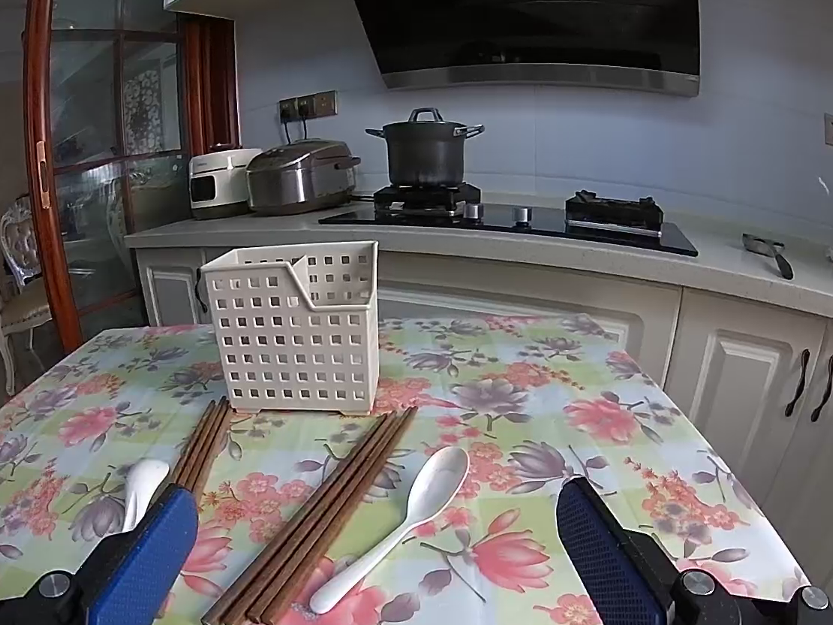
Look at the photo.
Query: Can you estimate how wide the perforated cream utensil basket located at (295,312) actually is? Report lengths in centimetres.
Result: 14.8
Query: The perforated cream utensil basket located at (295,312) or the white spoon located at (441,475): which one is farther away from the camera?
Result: perforated cream utensil basket
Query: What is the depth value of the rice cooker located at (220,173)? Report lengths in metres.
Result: 1.329
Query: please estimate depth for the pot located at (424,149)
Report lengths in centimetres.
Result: 99.2
